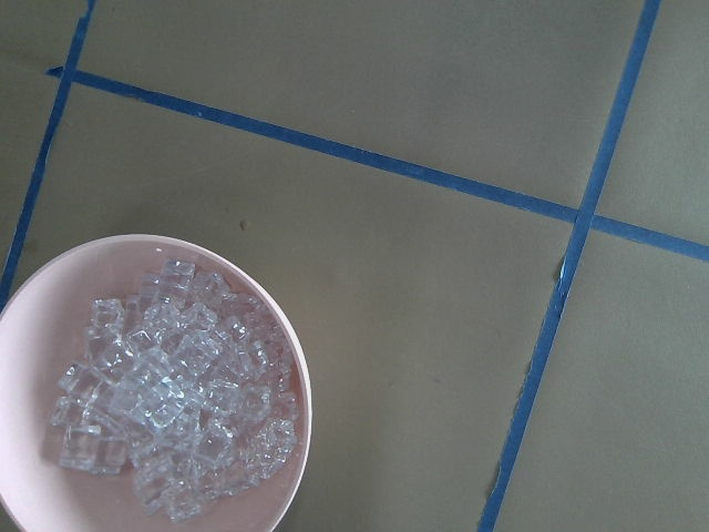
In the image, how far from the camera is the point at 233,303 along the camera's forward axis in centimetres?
34.6

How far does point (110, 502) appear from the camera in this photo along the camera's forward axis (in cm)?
34.5

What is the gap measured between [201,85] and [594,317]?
0.331 m

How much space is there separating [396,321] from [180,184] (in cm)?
19.3

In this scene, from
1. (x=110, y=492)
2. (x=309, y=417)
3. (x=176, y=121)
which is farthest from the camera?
(x=176, y=121)

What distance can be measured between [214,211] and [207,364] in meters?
0.115

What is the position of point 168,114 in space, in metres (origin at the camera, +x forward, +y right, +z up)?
(0.390, -0.142, 0.114)

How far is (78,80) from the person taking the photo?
398 mm

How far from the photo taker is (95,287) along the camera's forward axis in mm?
341

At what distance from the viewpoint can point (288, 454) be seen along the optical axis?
33.0 centimetres

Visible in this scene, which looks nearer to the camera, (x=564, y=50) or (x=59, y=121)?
(x=564, y=50)

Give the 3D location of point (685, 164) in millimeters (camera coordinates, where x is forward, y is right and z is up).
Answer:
(348, 224, 68)

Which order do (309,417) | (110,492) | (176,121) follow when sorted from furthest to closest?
(176,121) > (110,492) > (309,417)

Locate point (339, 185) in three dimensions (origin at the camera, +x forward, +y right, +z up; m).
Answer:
(0.375, -0.012, 0.058)

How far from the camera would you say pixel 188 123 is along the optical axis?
38.8cm

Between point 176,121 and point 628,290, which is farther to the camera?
point 176,121

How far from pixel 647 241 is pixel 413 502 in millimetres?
245

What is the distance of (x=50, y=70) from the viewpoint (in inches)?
15.78

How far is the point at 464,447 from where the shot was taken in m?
0.363

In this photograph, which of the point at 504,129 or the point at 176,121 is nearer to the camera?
the point at 504,129

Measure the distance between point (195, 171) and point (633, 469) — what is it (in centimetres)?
37.8

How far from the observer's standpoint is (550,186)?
0.357 meters

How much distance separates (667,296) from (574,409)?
10.0cm
